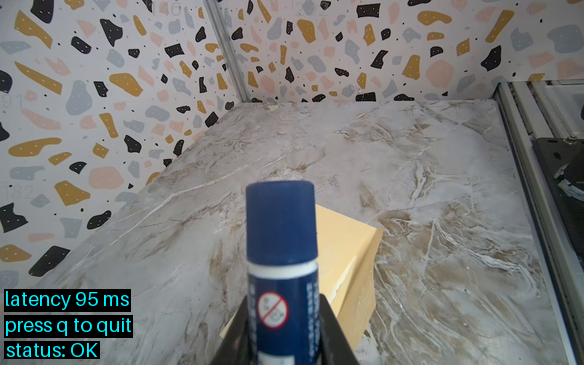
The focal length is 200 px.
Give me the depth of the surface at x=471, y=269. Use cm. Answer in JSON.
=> {"result_cm": 23.8}
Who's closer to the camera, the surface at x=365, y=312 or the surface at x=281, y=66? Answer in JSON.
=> {"result": "surface at x=365, y=312"}
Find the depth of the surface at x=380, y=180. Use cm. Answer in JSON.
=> {"result_cm": 35.5}
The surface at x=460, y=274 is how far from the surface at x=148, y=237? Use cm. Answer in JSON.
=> {"result_cm": 49.1}
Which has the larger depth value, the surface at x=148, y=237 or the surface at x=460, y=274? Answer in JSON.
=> {"result": "surface at x=148, y=237"}
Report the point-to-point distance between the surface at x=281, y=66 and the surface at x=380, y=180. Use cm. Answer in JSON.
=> {"result_cm": 50.1}
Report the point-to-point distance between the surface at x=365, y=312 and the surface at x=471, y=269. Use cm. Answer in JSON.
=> {"result_cm": 14.6}
